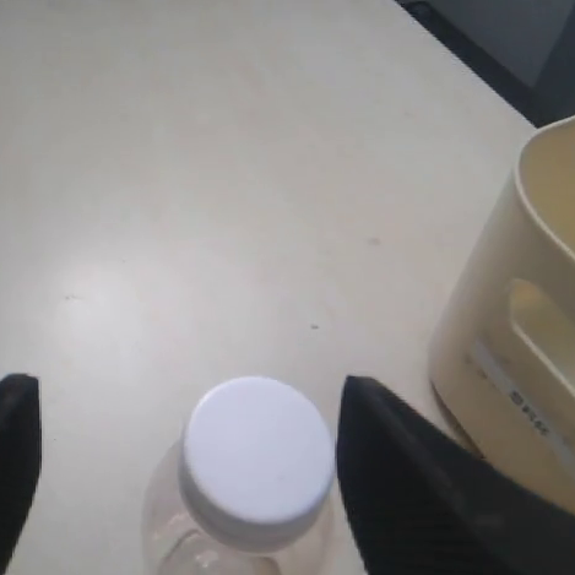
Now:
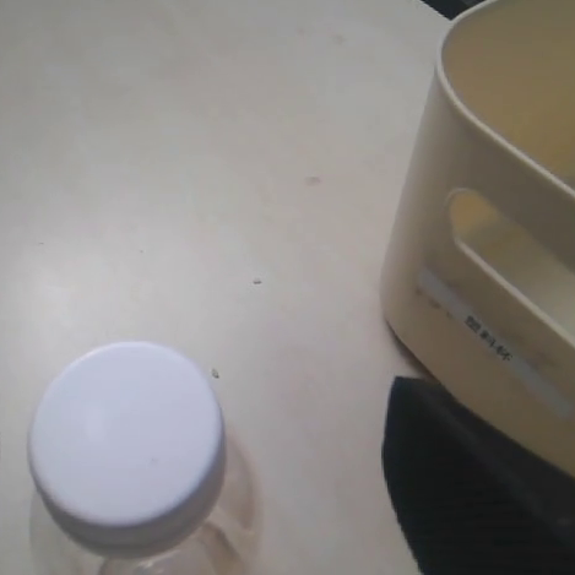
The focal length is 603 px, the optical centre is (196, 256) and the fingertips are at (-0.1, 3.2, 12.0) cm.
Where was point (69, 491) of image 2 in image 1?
[215, 487]
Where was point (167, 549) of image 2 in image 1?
[259, 552]
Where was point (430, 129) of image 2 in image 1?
[501, 224]
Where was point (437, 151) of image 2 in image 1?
[504, 244]
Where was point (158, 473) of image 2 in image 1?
[281, 488]
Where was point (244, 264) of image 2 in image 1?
[303, 309]
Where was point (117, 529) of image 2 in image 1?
[246, 524]
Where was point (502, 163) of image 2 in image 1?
[563, 267]
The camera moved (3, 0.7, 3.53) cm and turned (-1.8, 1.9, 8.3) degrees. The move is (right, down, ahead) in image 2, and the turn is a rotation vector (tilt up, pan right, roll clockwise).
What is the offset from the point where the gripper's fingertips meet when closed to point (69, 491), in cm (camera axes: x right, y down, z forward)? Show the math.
Match in image 1: (215, 487)
Lens distortion: small
Without the rotation = (215, 487) rotated by (1.8, -1.9, -8.3) degrees = (226, 462)
Shift in x = 226 - 69 = 157 px
Pixels from centre = 226 - 196 = 30 px
Depth = (focal length * move right - pixels from centre * move ahead) / shift = (603 * 3 - 30 * 3.53) / 157 = (1809 - 105.9) / 157 = 1703.1 / 157 = 10.8 cm
Right of the camera = (x - centre x) * depth / focal length = (69 - 196) * 10.8 / 603 = -2.3 cm
Down from the camera = (y - centre y) * depth / focal length = (491 - 256) * 10.8 / 603 = 4.2 cm
From the fingertips = (right, down, depth) - fingertips = (-2.3, 4.2, 10.8) - (-0.1, 3.2, 12.0) = (-2.2, 1.0, -1.2) cm
Between the fingers? maybe
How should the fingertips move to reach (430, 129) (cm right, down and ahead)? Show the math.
Match in image 1: (501, 224)
Lens distortion: small
Without the rotation = (501, 224) rotated by (1.8, -1.9, -8.3) degrees = (468, 164)
Shift in x = 468 - 430 = 38 px
Pixels from centre = 468 - 196 = 272 px
Depth = (focal length * move right - pixels from centre * move ahead) / shift = (603 * 3 - 272 * 3.53) / 38 = (1809 - 960.16) / 38 = 848.84 / 38 = 22.3 cm
Right of the camera = (x - centre x) * depth / focal length = (430 - 196) * 22.3 / 603 = 8.7 cm
Down from the camera = (y - centre y) * depth / focal length = (129 - 256) * 22.3 / 603 = -4.7 cm
From the fingertips = (right, down, depth) - fingertips = (8.7, -4.7, 22.3) - (-0.1, 3.2, 12.0) = (8.8, -7.9, 10.3) cm
Between the fingers? no
